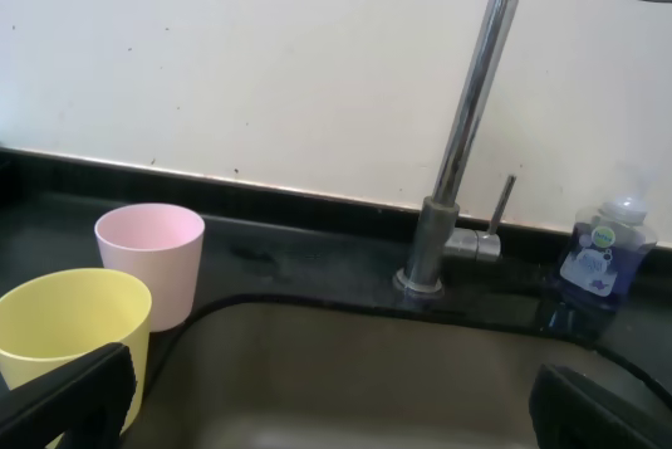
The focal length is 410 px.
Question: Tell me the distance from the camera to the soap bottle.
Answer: 0.429 metres

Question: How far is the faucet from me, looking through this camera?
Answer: 0.406 metres

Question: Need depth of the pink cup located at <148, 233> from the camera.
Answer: 0.329 metres

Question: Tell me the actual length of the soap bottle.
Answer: 0.128 metres

